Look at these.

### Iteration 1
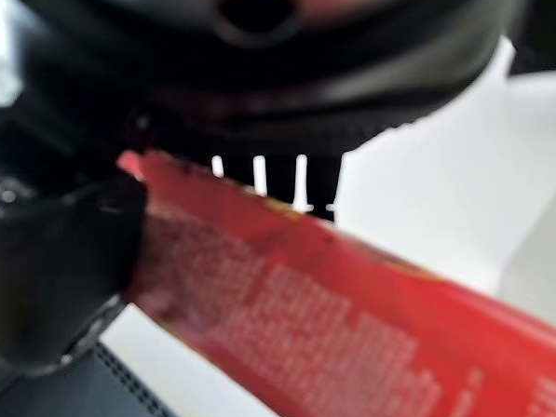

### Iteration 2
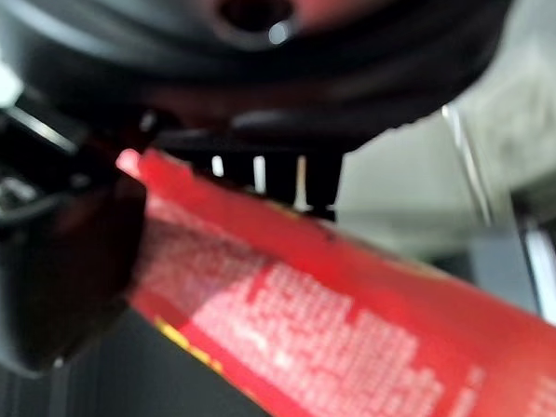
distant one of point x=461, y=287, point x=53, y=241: point x=461, y=287
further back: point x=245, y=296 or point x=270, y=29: point x=245, y=296
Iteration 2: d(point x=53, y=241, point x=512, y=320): 13.4 cm
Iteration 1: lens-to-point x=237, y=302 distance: 8.4 cm
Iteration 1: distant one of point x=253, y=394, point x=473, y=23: point x=253, y=394
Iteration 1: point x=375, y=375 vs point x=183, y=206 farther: point x=183, y=206
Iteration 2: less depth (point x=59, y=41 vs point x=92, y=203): point x=59, y=41
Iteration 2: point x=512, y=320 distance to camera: 8.8 cm
